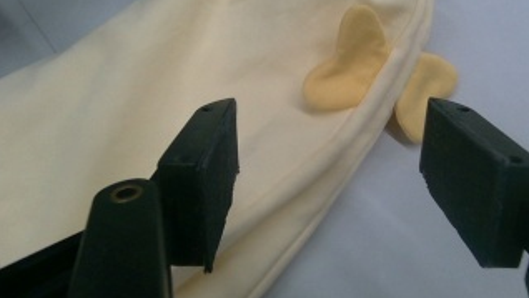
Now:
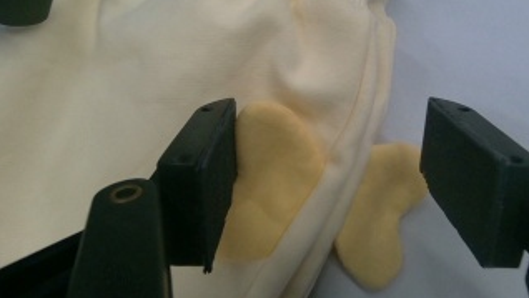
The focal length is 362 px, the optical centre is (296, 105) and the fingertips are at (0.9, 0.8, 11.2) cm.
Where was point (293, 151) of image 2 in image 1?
[377, 37]
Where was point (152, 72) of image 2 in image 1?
out of view
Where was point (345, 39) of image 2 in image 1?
out of view
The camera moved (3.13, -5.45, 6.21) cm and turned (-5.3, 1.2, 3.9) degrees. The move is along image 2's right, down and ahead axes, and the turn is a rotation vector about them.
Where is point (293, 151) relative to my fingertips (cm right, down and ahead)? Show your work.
Match in image 1: (377, 37)
Lens distortion: small
Corrected for the turn = (377, 37) rotated by (5.3, -1.2, -3.9) degrees = (365, -3)
Shift in y = -3 − 151 = -154 px
Pixels from centre = -3 − 105 = -108 px
Depth = (focal length × move down − pixels from centre × move ahead) ÷ shift = (362 × (-5.45) − (-108) × 6.21) ÷ (-154) = (-1972.9 − (-670.68)) ÷ (-154) = -1302.22 ÷ (-154) = 8.5 cm
Right of the camera = (x − centre x) × depth ÷ focal length = (293 − 296) × 8.5 ÷ 362 = -0.1 cm
Down from the camera = (y − centre y) × depth ÷ focal length = (151 − 105) × 8.5 ÷ 362 = 1.1 cm
Offset = (right, down, depth) − fingertips = (-0.1, 1.1, 8.5) − (0.9, 0.8, 11.2) = (-1.0, 0.3, -2.7) cm
Between the fingers? maybe
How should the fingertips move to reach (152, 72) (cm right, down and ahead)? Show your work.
Match in image 1: out of view, so can't triangulate
Estimated depth ≈ 11.3 cm
Right of the camera = (x − centre x) × depth ÷ focal length = (152 − 296) × 11.3 ÷ 362 = -4.5 cm
Down from the camera = (y − centre y) × depth ÷ focal length = (72 − 105) × 11.3 ÷ 362 = -1.0 cm
Offset = (right, down, depth) − fingertips = (-4.5, -1.0, 11.3) − (0.9, 0.8, 11.2) = (-5.4, -1.8, 0.1) cm
Between the fingers? no
